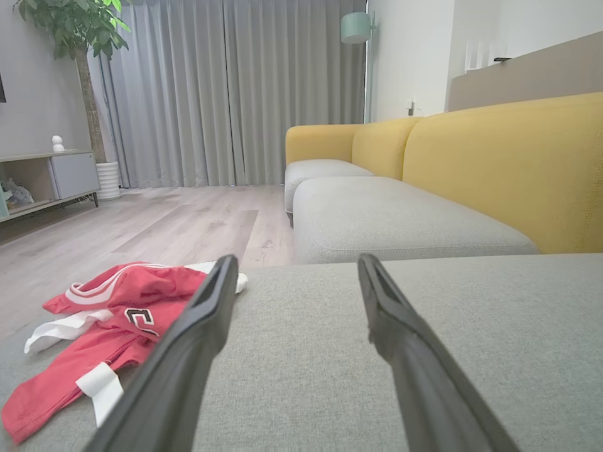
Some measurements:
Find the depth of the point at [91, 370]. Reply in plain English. It's about 0.25 m away.
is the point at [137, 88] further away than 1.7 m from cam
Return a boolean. true
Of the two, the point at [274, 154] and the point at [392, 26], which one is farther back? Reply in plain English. Farther: the point at [274, 154]
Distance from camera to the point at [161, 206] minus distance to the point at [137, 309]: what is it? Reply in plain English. About 2.38 m.
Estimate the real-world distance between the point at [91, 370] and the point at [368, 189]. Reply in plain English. I get 1.09 m.
